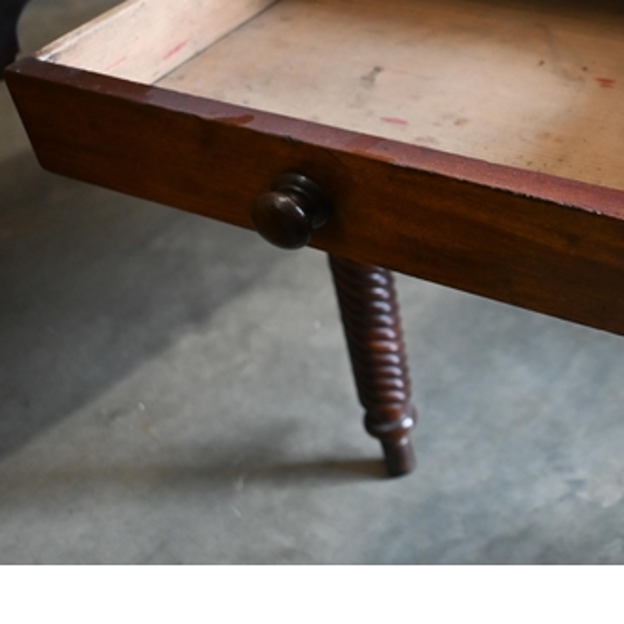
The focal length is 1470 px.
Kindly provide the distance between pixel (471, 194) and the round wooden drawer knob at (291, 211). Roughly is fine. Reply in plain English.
I get 11 centimeters.
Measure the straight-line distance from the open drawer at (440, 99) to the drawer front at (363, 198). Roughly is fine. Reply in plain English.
Close to 16 centimeters.
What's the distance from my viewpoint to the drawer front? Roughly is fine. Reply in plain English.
About 84 centimeters.
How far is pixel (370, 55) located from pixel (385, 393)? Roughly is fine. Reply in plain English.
Just about 46 centimeters.
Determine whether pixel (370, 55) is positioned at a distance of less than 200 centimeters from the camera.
Yes
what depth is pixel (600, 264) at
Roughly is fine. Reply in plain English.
Close to 79 centimeters.
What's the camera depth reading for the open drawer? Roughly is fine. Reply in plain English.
Roughly 97 centimeters from the viewpoint.
